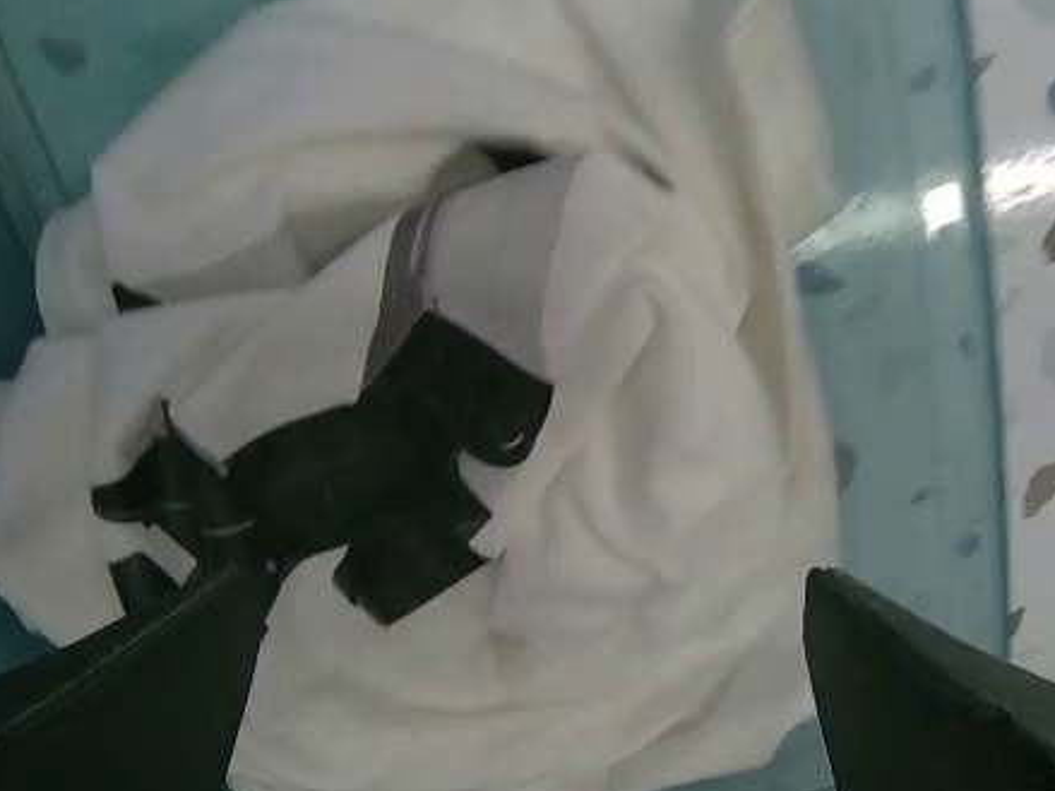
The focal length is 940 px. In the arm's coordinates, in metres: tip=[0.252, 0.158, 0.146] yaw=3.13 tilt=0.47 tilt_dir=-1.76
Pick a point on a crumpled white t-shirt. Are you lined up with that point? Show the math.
Crumpled white t-shirt: at (614, 448)
Where the gripper would land: (513, 425)
Error right in the image ≈ 0.024 m
Error up in the image ≈ -0.009 m
Image right, in the arm's axes = (cos(yaw), sin(yaw)) = (cos(3.13), sin(3.13)) = (-1.000, 0.012)
Image up, in the arm's axes = (-sin(yaw), cos(yaw)) = (-0.012, -1.000)
Move = error right × image right + error up × image up = 0.024 × (-1.000, 0.012) + (-0.009) × (-0.012, -1.000) = (-0.024, 0.009) m
Target = tip + move = (0.252, 0.158) + (-0.024, 0.009) = (0.228, 0.167) m
Distance to move = √((-0.024)² + 0.009²) = 0.026 m
Lined up (within 0.02 m)? 0.026 ≥ 0.02, so no
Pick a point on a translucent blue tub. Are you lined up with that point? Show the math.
Translucent blue tub: at (892, 114)
Where the gripper would land: (513, 425)
Error right in the image ≈ 0.110 m
Error up in the image ≈ 0.064 m
Image right, in the arm's axes = (cos(yaw), sin(yaw)) = (cos(3.13), sin(3.13)) = (-1.000, 0.012)
Image up, in the arm's axes = (-sin(yaw), cos(yaw)) = (-0.012, -1.000)
Move = error right × image right + error up × image up = 0.110 × (-1.000, 0.012) + 0.064 × (-0.012, -1.000) = (-0.111, -0.063) m
Target = tip + move = (0.252, 0.158) + (-0.111, -0.063) = (0.141, 0.095) m
Distance to move = √((-0.111)² + (-0.063)²) = 0.128 m
Lined up (within 0.02 m)? 0.128 ≥ 0.02, so no
